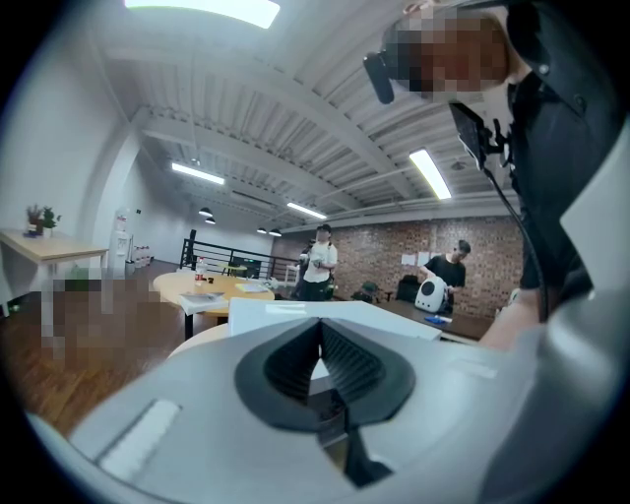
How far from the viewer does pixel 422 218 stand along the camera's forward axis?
281.2 centimetres

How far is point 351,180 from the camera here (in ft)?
10.169

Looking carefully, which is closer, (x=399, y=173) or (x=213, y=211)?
(x=399, y=173)

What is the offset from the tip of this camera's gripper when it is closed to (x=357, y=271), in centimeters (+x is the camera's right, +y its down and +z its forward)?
(110.1, 64.1, 383.0)

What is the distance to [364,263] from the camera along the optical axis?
382.8 cm

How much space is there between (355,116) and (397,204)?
6.426 ft

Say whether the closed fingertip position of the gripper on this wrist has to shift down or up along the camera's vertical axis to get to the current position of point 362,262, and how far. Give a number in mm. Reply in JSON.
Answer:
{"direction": "down", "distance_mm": 392}

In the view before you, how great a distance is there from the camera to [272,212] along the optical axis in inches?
197.36

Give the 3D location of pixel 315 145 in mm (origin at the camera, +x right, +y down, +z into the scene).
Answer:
(-28, -1667, 2186)

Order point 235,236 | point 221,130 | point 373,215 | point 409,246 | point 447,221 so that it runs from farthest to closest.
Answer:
point 235,236, point 373,215, point 409,246, point 447,221, point 221,130

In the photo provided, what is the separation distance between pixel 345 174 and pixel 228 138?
2.348 m

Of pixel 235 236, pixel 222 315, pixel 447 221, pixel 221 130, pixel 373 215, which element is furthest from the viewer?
pixel 235 236

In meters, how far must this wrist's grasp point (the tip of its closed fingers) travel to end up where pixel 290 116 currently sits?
2.427

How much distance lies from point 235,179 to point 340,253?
3840 millimetres

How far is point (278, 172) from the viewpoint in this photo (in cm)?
266.6

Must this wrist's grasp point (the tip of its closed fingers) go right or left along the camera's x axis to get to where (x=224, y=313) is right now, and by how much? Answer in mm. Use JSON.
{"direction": "left", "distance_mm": 531}

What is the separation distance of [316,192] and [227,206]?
10.353 feet

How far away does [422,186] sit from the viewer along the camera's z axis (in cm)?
257.3

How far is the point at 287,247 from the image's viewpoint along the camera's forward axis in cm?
511.5

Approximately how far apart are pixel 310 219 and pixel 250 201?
206.9cm

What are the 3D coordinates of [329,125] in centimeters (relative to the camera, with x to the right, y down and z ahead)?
(14.0, -140.0, 144.7)

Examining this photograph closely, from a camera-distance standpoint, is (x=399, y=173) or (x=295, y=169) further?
(x=295, y=169)

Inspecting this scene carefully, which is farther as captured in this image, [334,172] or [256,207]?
[256,207]

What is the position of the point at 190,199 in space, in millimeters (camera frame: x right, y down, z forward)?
(-4005, -1472, 3749)

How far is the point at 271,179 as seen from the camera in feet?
11.801

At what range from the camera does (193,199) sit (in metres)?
3.798

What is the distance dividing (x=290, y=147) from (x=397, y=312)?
286.5cm
